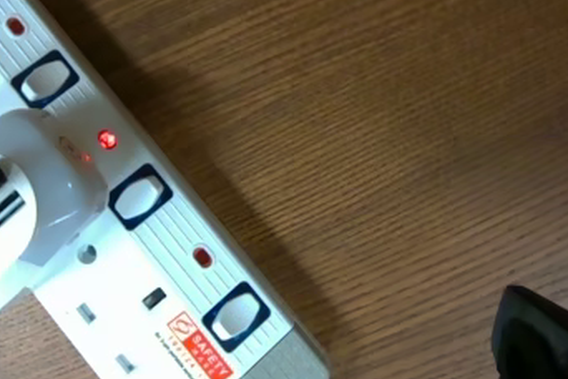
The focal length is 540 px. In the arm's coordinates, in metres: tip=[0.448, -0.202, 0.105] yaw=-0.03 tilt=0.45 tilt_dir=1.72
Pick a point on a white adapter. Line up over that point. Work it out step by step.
White adapter: pixel (95, 233)
Going straight down, the gripper lands at: (261, 206)
Error right in the picture ~ -0.058 m
Error up in the picture ~ -0.007 m
Picture right, in the arm's axes = (cos(yaw), sin(yaw)) = (cos(-0.03), sin(-0.03)) = (1.000, -0.030)
Picture up, in the arm's axes = (-sin(yaw), cos(yaw)) = (0.030, 1.000)
Move = error right * picture right + error up * picture up = -0.058 * (1.000, -0.030) + (-0.007) * (0.030, 1.000) = (-0.058, -0.005) m
New position = tip + move = (0.448, -0.202) + (-0.058, -0.005) = (0.390, -0.207) m
Distance to move = sqrt((-0.058)**2 + (-0.005)**2) = 0.058 m
Lined up before the move (within 0.02 m)? 0.058 >= 0.02, so no
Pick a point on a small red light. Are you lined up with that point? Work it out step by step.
Small red light: pixel (201, 255)
Going straight down, the gripper lands at: (261, 206)
Error right in the picture ~ -0.021 m
Error up in the picture ~ -0.015 m
Picture right, in the arm's axes = (cos(yaw), sin(yaw)) = (cos(-0.03), sin(-0.03)) = (1.000, -0.030)
Picture up, in the arm's axes = (-sin(yaw), cos(yaw)) = (0.030, 1.000)
Move = error right * picture right + error up * picture up = -0.021 * (1.000, -0.030) + (-0.015) * (0.030, 1.000) = (-0.021, -0.014) m
New position = tip + move = (0.448, -0.202) + (-0.021, -0.014) = (0.427, -0.216) m
Distance to move = sqrt((-0.021)**2 + (-0.014)**2) = 0.025 m
Lined up (within 0.02 m)? 0.025 >= 0.02, so no
